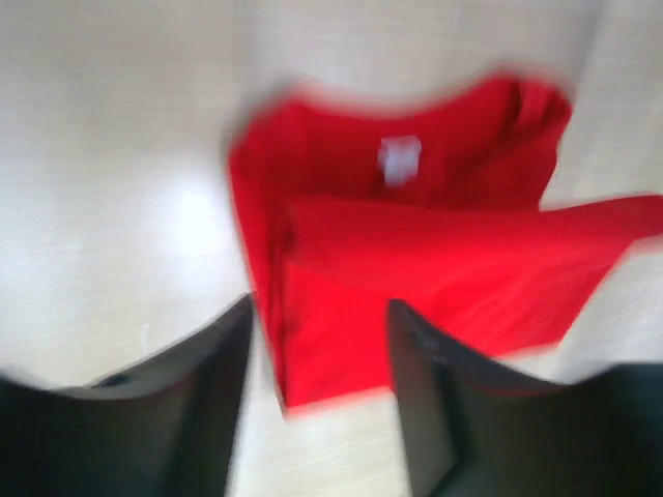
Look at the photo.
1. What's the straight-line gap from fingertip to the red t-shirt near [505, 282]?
Roughly 22.5 centimetres.
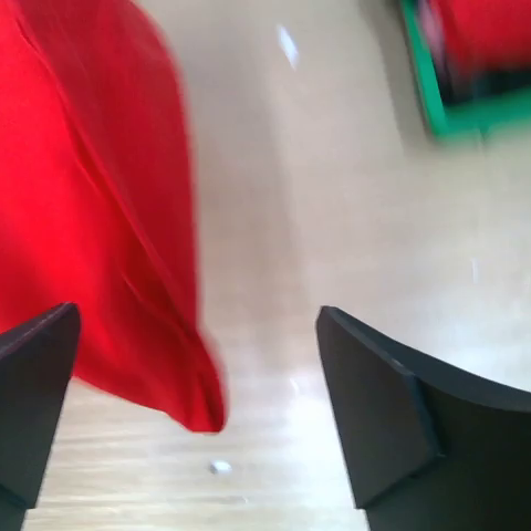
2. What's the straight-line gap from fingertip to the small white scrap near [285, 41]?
Roughly 40.7 centimetres.
